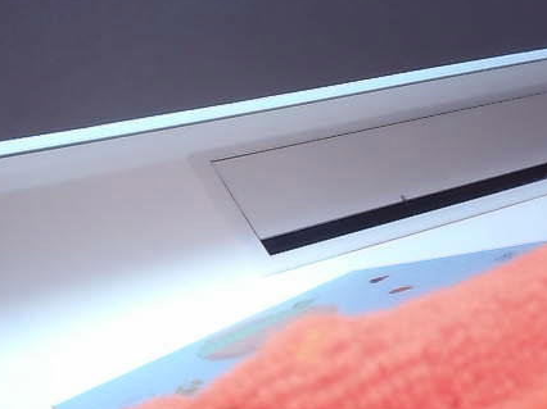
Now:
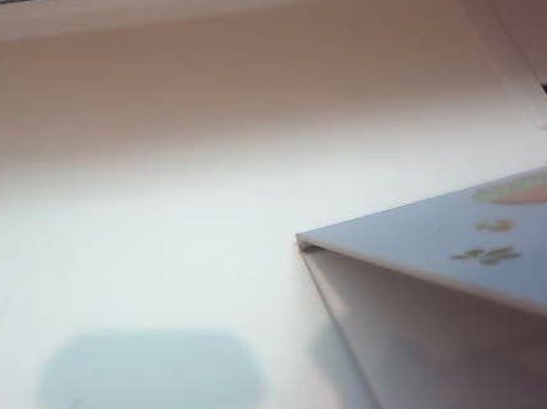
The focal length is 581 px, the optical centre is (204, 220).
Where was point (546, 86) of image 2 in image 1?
[263, 240]
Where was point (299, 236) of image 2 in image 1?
out of view
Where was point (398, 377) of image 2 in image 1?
out of view
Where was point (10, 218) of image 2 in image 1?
out of view
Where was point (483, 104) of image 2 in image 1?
[215, 260]
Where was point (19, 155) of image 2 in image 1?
out of view
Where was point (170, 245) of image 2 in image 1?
out of view
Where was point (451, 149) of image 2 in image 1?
[190, 303]
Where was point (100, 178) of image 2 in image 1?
out of view
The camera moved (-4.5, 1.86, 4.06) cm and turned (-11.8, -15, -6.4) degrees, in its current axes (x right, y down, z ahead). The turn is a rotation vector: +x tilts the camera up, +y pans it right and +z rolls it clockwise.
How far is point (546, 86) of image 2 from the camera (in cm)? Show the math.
Same point in image 1: (263, 240)
Lens distortion: small
With the camera's turn undone = (263, 240) rotated by (11.8, 15, 6.4) degrees = (431, 132)
Parallax in x = 431 - 546 = -115 px
Pixels from centre = 431 - 204 = 227 px
Depth = (focal length × move right - pixels from centre × move ahead) / parallax = (581 × (-4.5) - 227 × 4.06) / (-115) = (-2614.5 - 921.62) / (-115) = -3536.12 / (-115) = 30.7 cm
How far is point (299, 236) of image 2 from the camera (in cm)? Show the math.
Same point in image 1: out of view, so can't triangulate
Estimated depth ≈ 26.3 cm
